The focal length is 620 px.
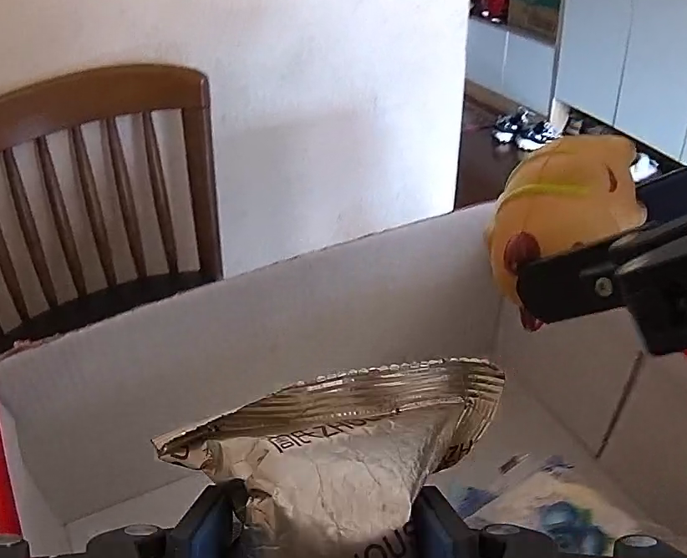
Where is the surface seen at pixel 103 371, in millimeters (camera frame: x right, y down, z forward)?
(-102, 38, 250)

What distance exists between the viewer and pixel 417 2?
41.99 inches

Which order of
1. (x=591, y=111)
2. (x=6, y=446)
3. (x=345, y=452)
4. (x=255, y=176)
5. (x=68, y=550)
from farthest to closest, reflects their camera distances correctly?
(x=591, y=111), (x=255, y=176), (x=68, y=550), (x=6, y=446), (x=345, y=452)

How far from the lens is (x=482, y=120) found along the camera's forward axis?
8.895ft

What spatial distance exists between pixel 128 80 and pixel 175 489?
0.71 metres

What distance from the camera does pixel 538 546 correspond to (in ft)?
0.30

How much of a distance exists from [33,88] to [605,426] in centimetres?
83.6

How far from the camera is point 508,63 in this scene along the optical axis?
2.67 m

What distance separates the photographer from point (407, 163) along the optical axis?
125.7 cm

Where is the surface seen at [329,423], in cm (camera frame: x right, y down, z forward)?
(-0.3, 3.4, 14.6)

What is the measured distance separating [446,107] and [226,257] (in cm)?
53.4

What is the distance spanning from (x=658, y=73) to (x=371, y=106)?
1462 mm

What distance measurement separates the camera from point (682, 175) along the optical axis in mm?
196

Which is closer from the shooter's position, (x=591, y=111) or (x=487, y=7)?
(x=591, y=111)

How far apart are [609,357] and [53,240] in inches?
34.16

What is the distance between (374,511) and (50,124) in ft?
2.84

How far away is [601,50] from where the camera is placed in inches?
86.17

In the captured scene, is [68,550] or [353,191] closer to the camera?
[68,550]

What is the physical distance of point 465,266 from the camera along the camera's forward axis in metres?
0.33

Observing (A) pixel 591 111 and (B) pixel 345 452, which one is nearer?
(B) pixel 345 452

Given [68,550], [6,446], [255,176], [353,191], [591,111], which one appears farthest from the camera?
[591,111]

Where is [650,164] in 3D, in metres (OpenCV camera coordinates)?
(1.194, -0.472, 2.210)

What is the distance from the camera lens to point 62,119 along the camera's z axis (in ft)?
2.72
